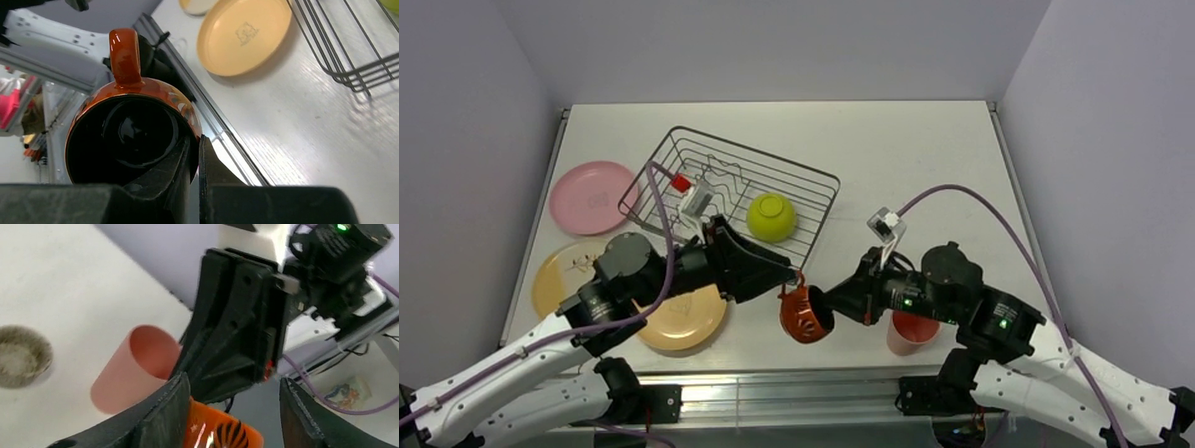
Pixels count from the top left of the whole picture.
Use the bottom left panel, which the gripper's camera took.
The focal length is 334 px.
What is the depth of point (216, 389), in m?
0.26
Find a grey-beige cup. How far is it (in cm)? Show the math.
Pixel: (14, 355)
Opposite edges: (5, 388), (25, 327)
Size in pixels = sqrt((25 - 5)**2 + (388 - 327)**2) = 64 px
Physical size ~ 7.8 cm
Distance from the camera = focal length * physical size / size in pixels = 334 * 7.8 / 64 = 40.7 cm
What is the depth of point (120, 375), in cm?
41.6
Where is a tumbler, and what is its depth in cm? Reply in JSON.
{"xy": [133, 366], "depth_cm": 39.8}
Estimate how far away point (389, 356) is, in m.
0.80
